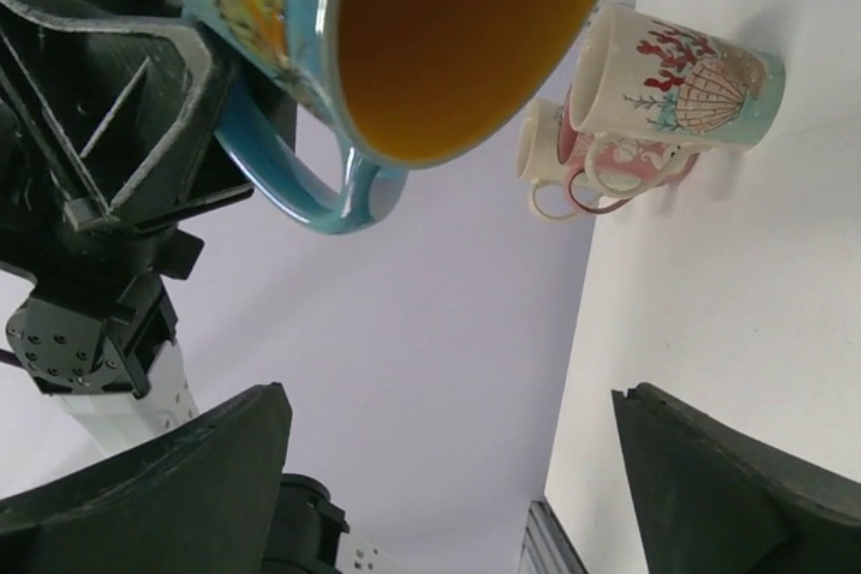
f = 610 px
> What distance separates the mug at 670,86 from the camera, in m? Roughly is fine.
approximately 0.43 m
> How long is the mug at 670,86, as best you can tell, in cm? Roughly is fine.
approximately 15 cm
